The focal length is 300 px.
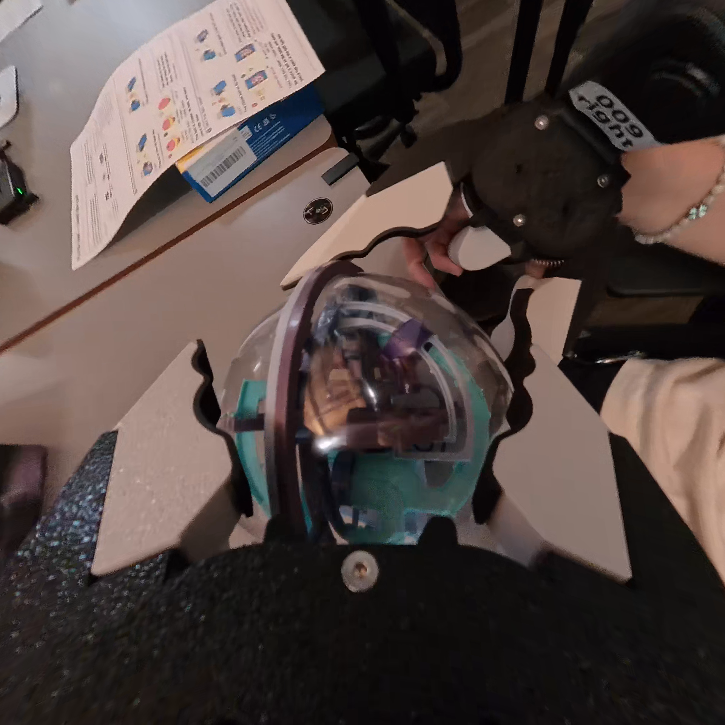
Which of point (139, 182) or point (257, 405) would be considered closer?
point (257, 405)

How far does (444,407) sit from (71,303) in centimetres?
52.6

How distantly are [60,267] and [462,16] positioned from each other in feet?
6.487

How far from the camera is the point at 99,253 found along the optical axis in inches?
16.83

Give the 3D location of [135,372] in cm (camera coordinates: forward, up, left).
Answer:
(34.3, -1.1, 25.6)

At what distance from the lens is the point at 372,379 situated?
11.1 cm

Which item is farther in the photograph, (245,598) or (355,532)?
(355,532)

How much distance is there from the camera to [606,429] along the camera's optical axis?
8.3cm

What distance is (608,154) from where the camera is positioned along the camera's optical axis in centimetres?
14.2

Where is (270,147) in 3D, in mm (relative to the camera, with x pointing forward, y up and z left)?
(389, 274, 118)

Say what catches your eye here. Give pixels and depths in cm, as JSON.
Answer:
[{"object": "printed sheet", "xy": [188, 118], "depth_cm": 37.7}, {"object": "maze ball", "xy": [372, 392], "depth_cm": 10.8}, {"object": "grey table", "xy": [157, 294], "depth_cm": 36.8}, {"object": "blue box", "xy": [255, 149], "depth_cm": 38.1}]

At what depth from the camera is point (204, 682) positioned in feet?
0.129

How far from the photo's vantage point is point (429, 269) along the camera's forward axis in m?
0.295

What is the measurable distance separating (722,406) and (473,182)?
28.3 centimetres

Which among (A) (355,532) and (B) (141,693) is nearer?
(B) (141,693)

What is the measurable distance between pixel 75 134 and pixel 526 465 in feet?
2.761

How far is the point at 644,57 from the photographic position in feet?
0.284

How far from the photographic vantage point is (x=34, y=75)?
662 millimetres
